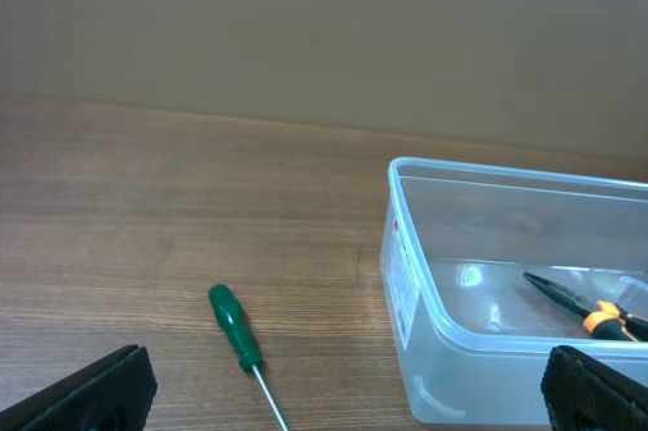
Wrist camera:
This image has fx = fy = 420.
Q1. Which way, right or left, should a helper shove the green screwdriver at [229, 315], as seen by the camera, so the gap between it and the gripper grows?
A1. left

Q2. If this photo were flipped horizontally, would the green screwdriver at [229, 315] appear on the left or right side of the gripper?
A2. right

